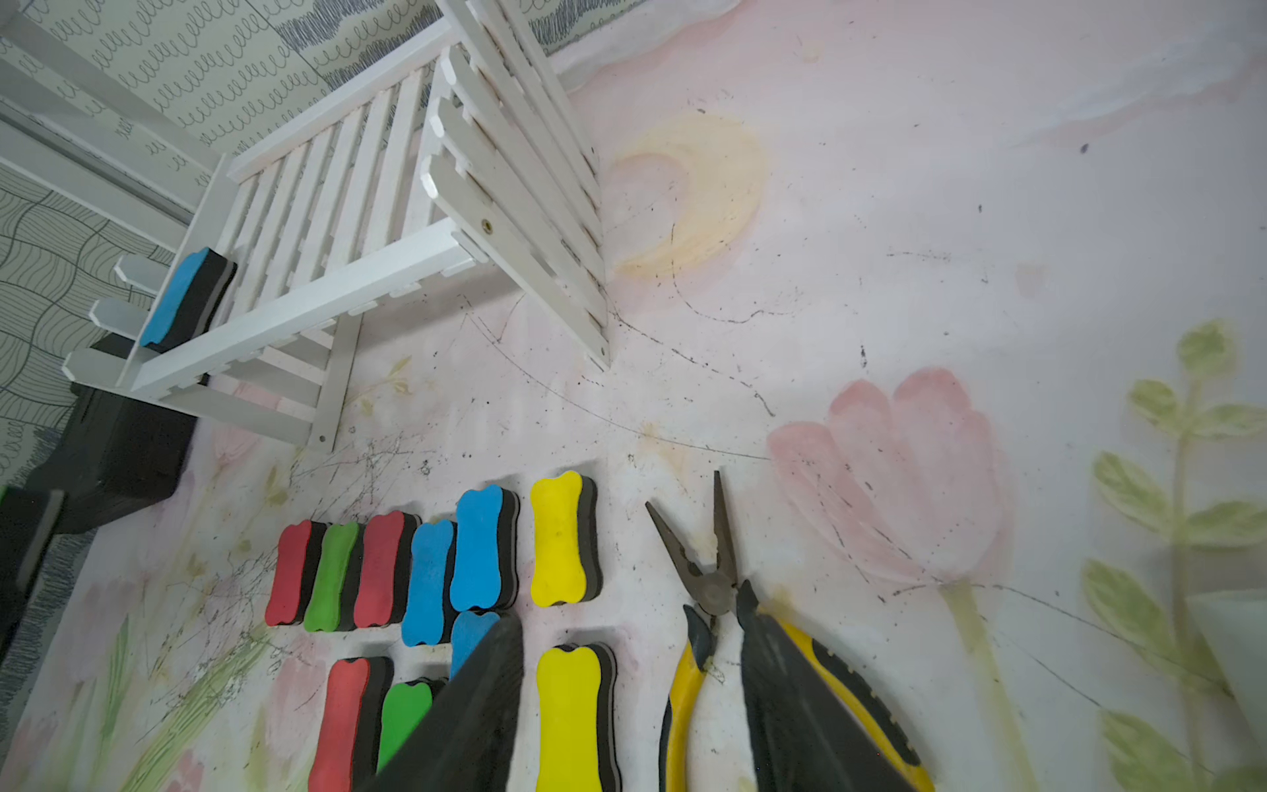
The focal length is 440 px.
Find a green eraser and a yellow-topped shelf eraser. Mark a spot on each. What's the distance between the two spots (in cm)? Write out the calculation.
Green eraser: pixel (332, 606), depth ≈ 31.9 cm
Yellow-topped shelf eraser: pixel (565, 575), depth ≈ 25.3 cm
Difference across the image ≈ 18.3 cm
Depth difference = 31.9 - 25.3 = 6.6 cm
Distance = √(difference across the image² + depth difference²) = √(18.3² + 6.6²) = 19.5 cm
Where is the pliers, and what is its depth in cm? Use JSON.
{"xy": [864, 752], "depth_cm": 6.0}
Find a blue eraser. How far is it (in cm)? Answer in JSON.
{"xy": [429, 614], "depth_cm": 28.4}
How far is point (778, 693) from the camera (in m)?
0.080
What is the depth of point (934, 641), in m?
0.195
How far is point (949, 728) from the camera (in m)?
0.183
